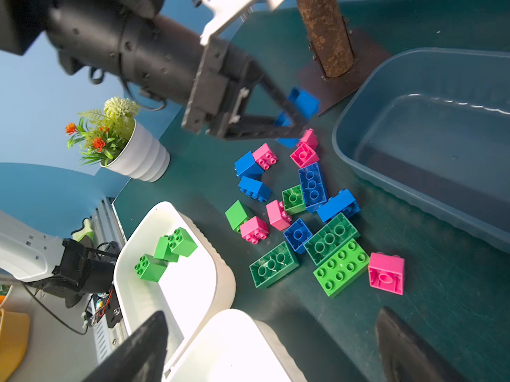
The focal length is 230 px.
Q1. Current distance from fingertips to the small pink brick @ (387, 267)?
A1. About 189 mm.

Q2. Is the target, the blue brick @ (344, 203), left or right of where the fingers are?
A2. Right.

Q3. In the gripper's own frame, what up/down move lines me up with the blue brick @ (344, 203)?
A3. Down 57 mm.

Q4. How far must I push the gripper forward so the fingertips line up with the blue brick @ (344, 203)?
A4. About 187 mm.

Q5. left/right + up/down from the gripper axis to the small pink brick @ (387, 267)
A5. Right 125 mm, down 84 mm.

